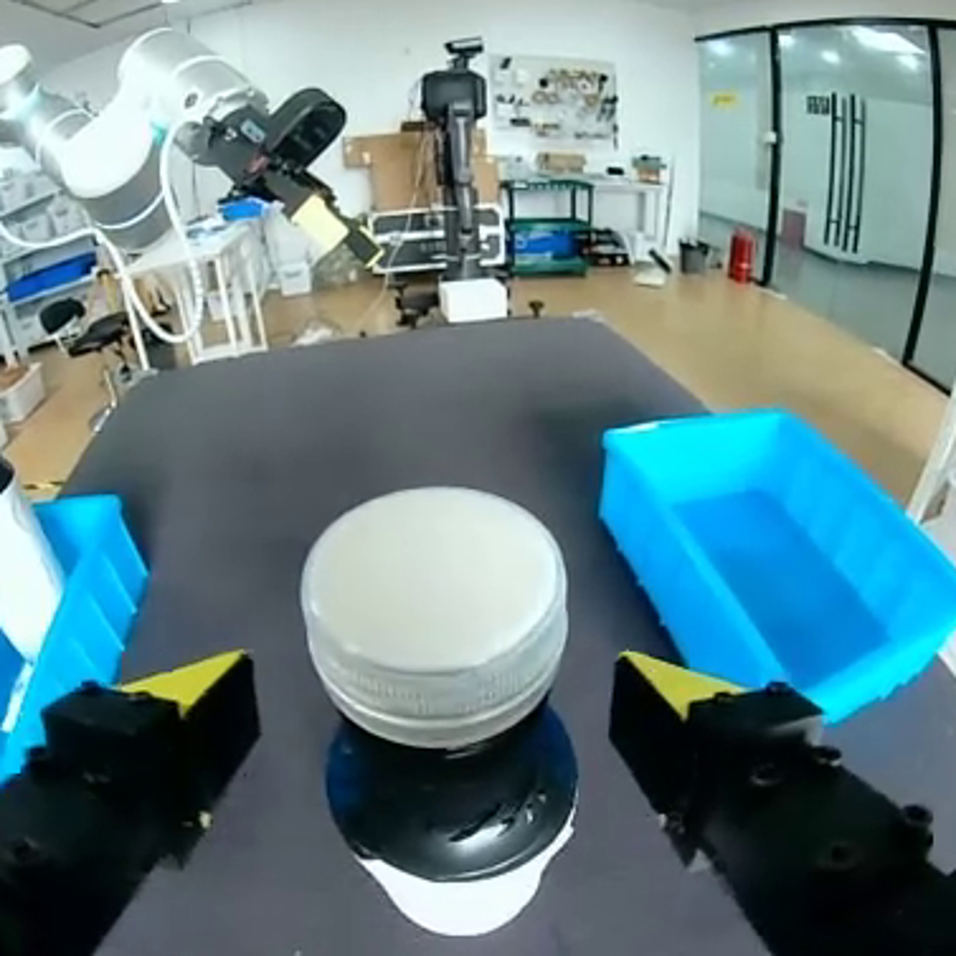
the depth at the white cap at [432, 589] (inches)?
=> 3.1
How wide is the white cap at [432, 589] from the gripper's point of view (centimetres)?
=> 3.8
